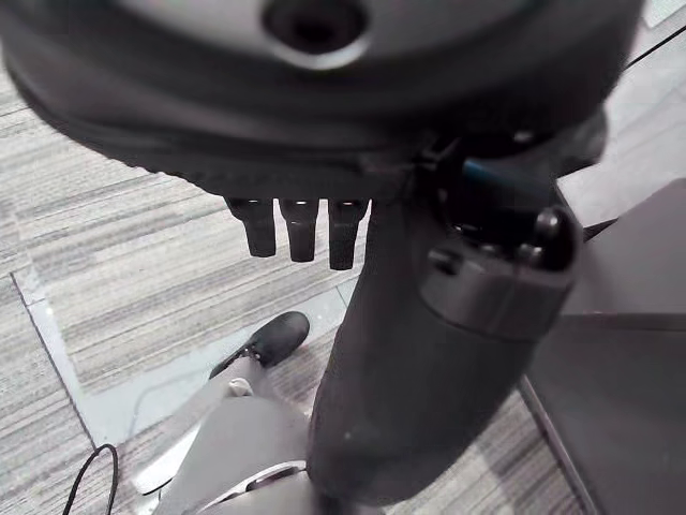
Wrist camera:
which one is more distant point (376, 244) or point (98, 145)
point (376, 244)
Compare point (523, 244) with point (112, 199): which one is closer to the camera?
point (523, 244)
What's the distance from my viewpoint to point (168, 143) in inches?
2.1 inches
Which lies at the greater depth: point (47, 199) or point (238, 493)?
point (47, 199)
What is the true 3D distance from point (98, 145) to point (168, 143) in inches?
0.6 inches
